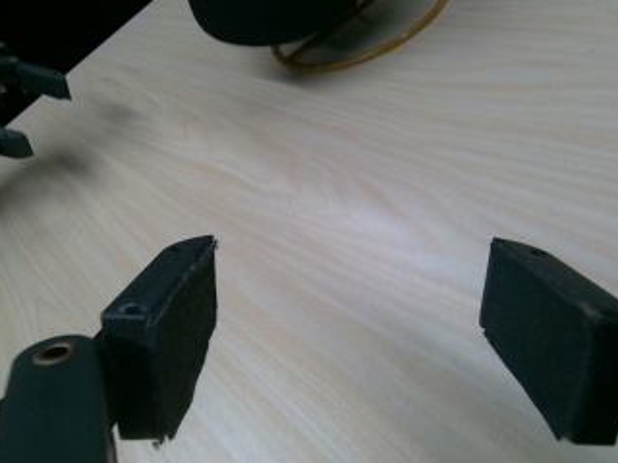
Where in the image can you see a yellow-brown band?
[367,56]

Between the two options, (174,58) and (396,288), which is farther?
(174,58)

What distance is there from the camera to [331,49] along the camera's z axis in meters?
0.34

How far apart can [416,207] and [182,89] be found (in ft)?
0.93

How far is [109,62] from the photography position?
1.737ft

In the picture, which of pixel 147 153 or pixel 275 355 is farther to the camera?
pixel 147 153

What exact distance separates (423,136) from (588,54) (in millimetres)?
102

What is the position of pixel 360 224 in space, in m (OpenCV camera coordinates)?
(0.028, -0.004, 0.232)

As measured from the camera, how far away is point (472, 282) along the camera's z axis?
0.624ft

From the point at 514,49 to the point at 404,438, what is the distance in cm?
23.8

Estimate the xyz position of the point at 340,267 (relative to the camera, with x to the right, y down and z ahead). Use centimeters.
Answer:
(1.7, 1.9, 22.1)

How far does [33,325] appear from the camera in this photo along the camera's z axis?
294 mm

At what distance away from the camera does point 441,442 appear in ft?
0.52

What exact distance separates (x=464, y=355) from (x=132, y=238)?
0.24 metres

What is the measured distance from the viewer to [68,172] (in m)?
0.41

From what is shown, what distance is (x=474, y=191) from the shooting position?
0.22 meters

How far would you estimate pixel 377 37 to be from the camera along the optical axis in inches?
12.84

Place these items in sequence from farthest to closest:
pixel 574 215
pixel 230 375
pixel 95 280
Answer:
1. pixel 95 280
2. pixel 230 375
3. pixel 574 215
